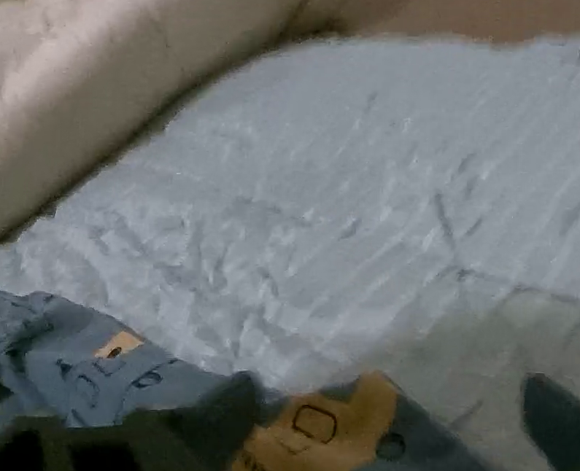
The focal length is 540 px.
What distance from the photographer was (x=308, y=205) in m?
0.316

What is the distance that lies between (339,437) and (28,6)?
0.995 meters

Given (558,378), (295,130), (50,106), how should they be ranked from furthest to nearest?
(50,106), (295,130), (558,378)

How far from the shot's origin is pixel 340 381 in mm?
202

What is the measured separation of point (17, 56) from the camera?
498 millimetres

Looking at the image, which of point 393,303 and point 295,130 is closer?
point 393,303

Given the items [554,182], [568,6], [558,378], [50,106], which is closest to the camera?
[558,378]

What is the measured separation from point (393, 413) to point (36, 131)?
44.7 cm

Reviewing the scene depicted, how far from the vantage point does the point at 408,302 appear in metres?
0.225

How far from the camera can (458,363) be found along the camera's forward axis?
7.48 inches

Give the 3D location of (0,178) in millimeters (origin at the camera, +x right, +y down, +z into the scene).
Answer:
(-274, -53, 458)

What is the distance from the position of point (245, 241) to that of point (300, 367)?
108mm

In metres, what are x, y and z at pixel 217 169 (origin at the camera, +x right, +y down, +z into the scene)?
(-0.055, -0.049, 0.403)

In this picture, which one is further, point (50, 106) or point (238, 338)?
point (50, 106)

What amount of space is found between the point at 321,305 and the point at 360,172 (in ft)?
0.384

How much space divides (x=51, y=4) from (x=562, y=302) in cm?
98.5

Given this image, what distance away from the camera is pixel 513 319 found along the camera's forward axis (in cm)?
19.7

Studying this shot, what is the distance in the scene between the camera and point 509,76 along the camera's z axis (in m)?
0.381

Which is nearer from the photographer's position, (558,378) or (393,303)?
(558,378)

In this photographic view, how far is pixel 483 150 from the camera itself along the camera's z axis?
30.6 cm

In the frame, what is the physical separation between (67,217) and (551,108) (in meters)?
0.380

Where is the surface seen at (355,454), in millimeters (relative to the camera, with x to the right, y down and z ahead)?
(17, 63, 148)

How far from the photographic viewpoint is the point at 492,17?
2.421 feet
